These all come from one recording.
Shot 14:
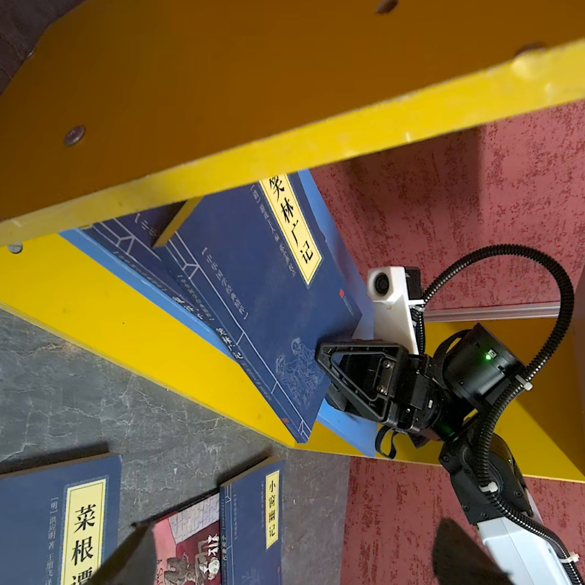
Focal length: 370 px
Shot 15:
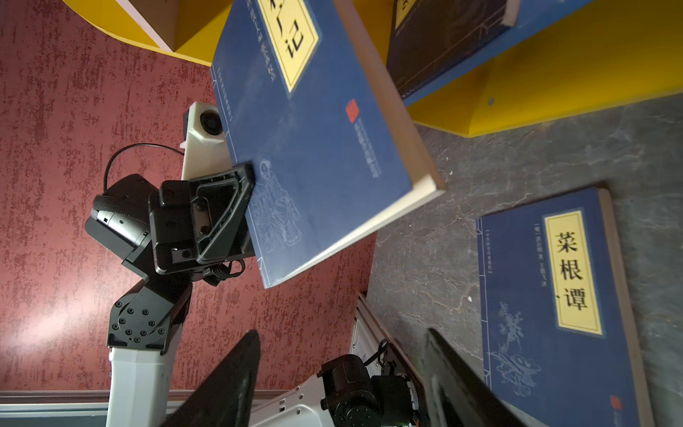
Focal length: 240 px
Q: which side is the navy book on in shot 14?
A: left
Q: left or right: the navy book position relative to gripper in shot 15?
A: right
